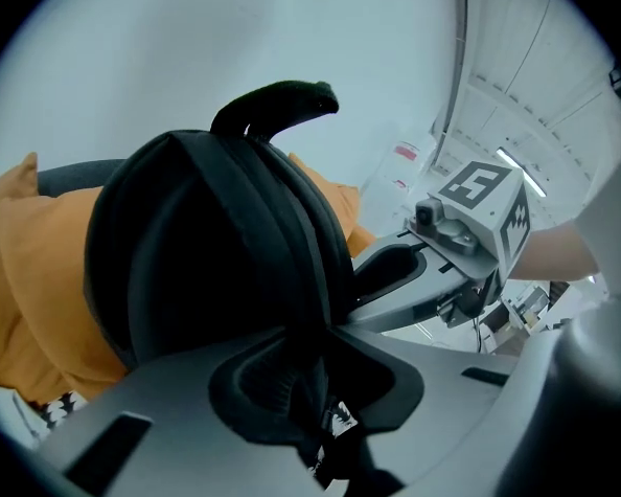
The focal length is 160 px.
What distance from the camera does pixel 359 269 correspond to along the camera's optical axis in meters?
0.159

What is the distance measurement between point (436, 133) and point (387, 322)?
16.245ft

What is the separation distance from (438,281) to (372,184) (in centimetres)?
133.0

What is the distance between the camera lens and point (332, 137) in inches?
25.34

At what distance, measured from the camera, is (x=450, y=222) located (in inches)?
4.51

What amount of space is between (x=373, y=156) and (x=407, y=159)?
0.283 metres

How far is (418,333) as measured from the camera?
4.787ft

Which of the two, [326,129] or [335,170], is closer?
[326,129]

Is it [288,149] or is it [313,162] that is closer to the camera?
[288,149]

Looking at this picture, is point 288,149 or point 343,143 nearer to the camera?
point 288,149

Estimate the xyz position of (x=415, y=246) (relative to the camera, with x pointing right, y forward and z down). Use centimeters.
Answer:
(10.5, 14.1, -0.2)

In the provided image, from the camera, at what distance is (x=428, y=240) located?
135 mm

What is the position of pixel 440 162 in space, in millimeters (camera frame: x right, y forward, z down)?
(4833, 4470, -3224)

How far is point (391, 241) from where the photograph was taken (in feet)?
0.549

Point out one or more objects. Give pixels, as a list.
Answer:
- black backpack (209, 255)

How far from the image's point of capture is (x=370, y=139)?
34.31 inches

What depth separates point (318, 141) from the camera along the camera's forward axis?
60.3 cm

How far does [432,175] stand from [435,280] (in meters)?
7.160
